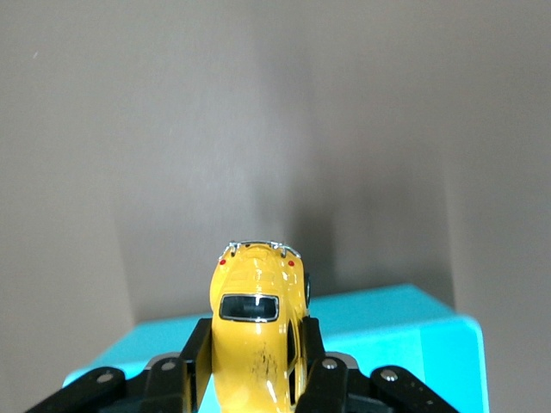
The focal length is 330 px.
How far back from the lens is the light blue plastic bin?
The distance between the lens and the light blue plastic bin is 23.6 centimetres.

